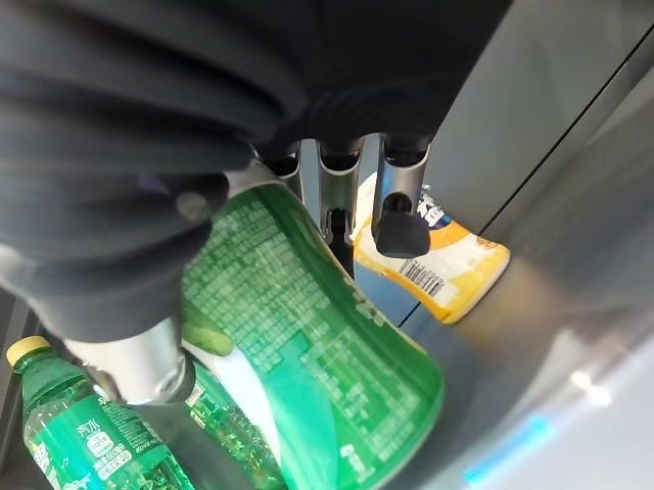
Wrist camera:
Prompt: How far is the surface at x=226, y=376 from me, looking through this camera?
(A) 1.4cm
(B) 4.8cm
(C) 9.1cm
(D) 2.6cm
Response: C

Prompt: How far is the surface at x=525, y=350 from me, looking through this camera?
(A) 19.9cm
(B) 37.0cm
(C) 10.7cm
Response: C

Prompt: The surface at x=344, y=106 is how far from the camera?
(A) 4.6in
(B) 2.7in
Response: B

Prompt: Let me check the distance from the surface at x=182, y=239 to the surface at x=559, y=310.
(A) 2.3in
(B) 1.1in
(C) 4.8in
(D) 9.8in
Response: C

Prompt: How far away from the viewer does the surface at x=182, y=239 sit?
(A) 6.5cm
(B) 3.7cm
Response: A

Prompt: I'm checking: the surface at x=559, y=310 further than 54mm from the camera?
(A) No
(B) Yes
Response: B

